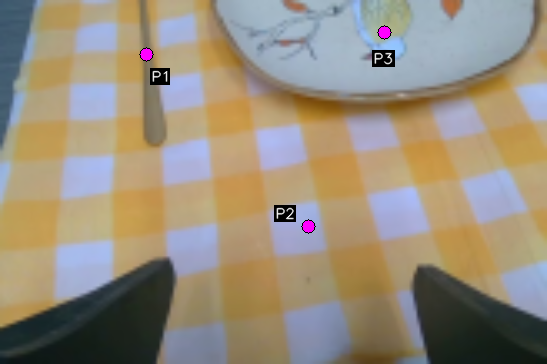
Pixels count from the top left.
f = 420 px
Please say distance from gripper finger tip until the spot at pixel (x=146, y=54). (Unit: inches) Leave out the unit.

7.5

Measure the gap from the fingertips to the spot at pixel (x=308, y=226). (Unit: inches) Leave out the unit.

2.2

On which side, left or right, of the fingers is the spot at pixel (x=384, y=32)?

right

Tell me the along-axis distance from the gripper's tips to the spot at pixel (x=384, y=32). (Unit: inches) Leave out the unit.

6.9

